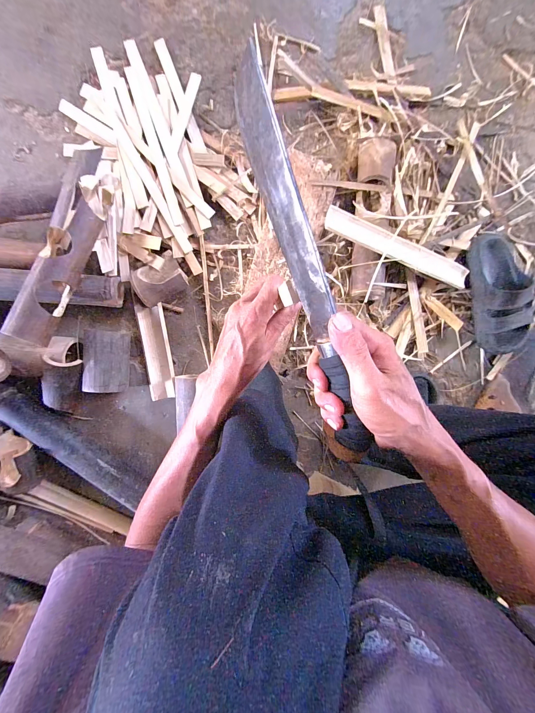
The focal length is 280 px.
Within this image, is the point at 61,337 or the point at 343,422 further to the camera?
the point at 61,337

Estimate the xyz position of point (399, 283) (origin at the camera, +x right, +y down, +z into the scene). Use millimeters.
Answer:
(276, -152, 584)

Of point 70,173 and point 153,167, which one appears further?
point 153,167

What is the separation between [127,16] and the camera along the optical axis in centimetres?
57.6

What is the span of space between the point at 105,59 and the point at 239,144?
1.029 feet

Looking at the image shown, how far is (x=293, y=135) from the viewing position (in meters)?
0.59

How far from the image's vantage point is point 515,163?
0.59 metres

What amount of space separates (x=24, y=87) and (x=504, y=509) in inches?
41.20

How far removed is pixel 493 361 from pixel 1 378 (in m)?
0.99

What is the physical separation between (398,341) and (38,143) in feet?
2.90

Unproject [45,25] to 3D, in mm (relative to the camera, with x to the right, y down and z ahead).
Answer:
(-445, -665, 560)

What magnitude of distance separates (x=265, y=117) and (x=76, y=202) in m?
0.48

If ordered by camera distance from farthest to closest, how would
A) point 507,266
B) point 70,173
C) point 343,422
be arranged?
point 507,266, point 70,173, point 343,422

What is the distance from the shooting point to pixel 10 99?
589 millimetres

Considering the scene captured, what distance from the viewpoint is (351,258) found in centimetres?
58.5

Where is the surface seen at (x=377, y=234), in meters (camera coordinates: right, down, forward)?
(0.211, -0.233, 0.533)

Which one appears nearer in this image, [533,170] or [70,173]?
[70,173]

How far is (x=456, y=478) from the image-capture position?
0.22 meters

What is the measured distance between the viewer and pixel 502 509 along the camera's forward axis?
22.9cm

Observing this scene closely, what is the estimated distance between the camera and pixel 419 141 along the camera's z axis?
0.56m

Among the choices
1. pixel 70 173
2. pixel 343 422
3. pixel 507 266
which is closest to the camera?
pixel 343 422

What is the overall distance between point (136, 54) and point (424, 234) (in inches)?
27.55

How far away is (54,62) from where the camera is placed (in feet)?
1.86
